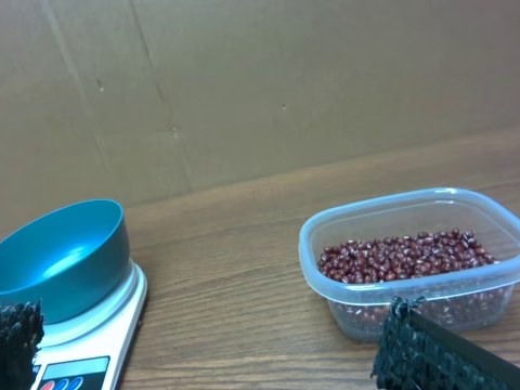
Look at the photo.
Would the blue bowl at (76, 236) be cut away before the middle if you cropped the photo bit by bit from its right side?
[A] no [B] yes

A

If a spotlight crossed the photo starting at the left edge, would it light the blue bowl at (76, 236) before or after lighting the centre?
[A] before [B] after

A

